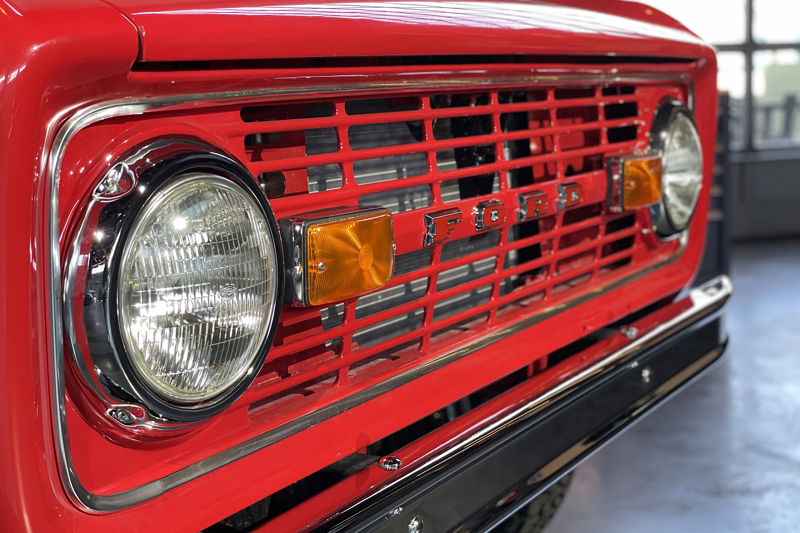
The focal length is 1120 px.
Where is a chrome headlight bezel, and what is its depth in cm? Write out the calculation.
Position in the image: (104, 280)
Endpoints: (126, 424), (164, 139)
Size in pixels = sqrt((164 - 126)**2 + (424 - 139)**2) = 288 px
True size ~ 20.4 cm
Distance from the camera = focal length * true size / size in pixels = 1120 * 20.4 / 288 = 79.3 cm
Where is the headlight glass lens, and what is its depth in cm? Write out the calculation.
Position in the image: (197, 288)
Endpoints: (182, 403), (210, 174)
Size in pixels = sqrt((210 - 182)**2 + (403 - 174)**2) = 231 px
True size ~ 17.3 cm
Distance from the camera = focal length * true size / size in pixels = 1120 * 17.3 / 231 = 83.9 cm
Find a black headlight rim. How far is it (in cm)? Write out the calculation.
Position in the image: (114, 264)
Endpoints: (182, 419), (194, 153)
Size in pixels = sqrt((194 - 182)**2 + (419 - 153)**2) = 266 px
True size ~ 19.5 cm
Distance from the camera = focal length * true size / size in pixels = 1120 * 19.5 / 266 = 82.1 cm
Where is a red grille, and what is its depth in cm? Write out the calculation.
Position in the image: (410, 187)
Endpoints: (70, 407), (684, 96)
Size in pixels = sqrt((684 - 70)**2 + (407 - 96)**2) = 688 px
True size ~ 70.9 cm
Distance from the camera = focal length * true size / size in pixels = 1120 * 70.9 / 688 = 115.4 cm
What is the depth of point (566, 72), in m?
1.241
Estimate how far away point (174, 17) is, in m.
0.817
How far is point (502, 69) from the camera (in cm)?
112.7
